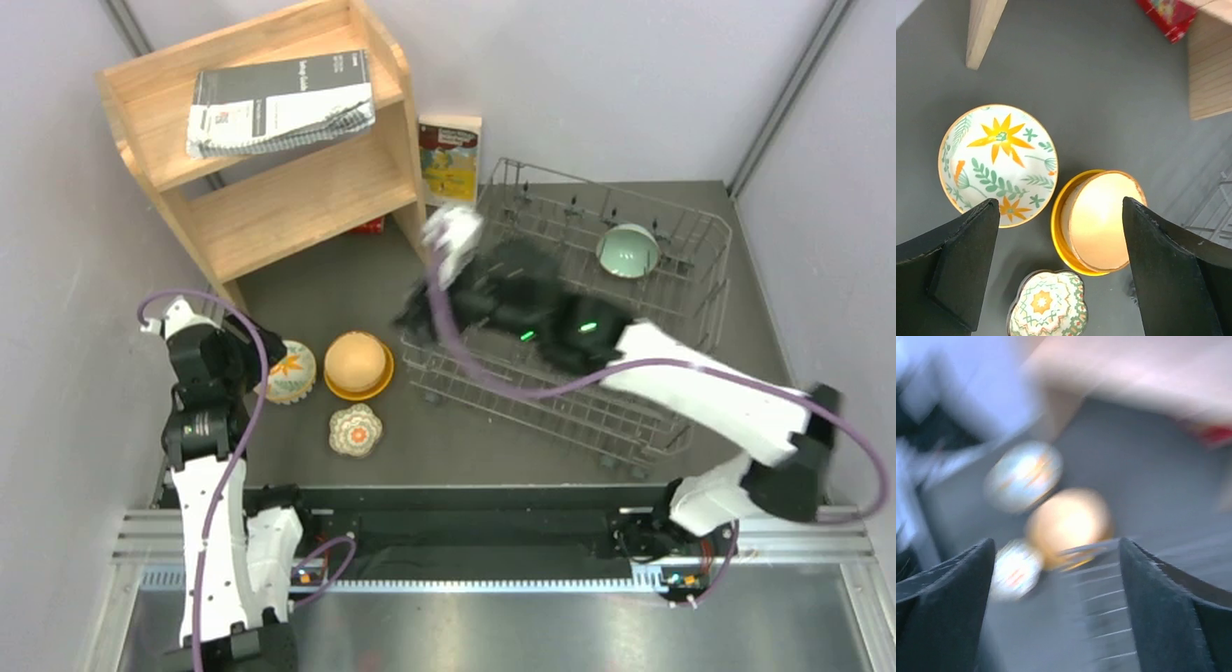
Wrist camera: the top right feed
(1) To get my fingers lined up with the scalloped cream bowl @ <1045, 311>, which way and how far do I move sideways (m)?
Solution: Left: 0.016 meters
